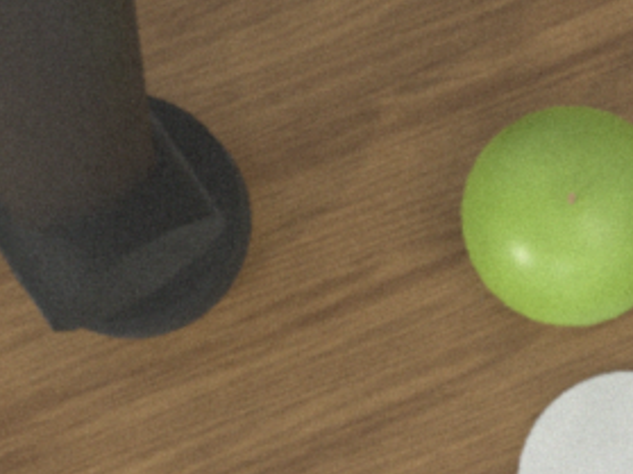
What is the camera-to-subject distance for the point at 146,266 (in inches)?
27.82

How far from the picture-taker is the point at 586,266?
715 millimetres

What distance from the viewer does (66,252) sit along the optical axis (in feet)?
2.238

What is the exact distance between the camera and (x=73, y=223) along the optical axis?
0.663 m
